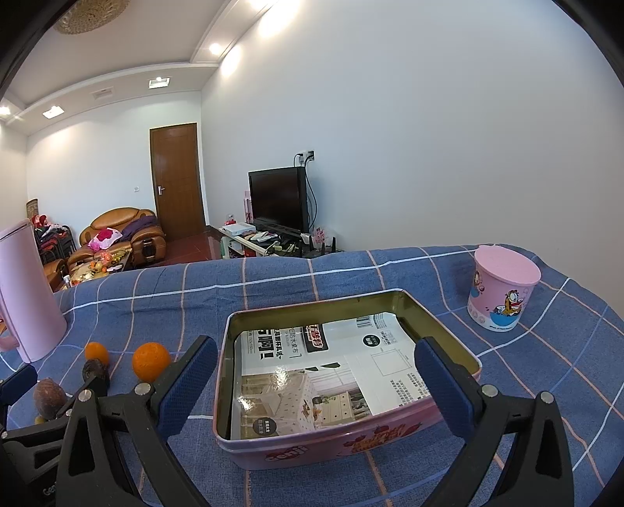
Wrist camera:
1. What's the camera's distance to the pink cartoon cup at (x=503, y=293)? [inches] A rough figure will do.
It's 9 in away.
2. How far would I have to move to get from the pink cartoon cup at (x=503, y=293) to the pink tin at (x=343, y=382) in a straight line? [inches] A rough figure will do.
Approximately 8 in.
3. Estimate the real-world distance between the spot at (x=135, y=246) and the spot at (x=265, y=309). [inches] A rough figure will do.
Just about 125 in.
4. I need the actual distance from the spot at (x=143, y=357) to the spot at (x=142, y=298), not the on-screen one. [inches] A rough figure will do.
Around 5 in, point to point.
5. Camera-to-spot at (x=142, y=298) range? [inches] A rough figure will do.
The camera is 11 in from the spot at (x=142, y=298).
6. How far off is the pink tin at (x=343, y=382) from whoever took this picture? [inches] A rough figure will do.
8 in.
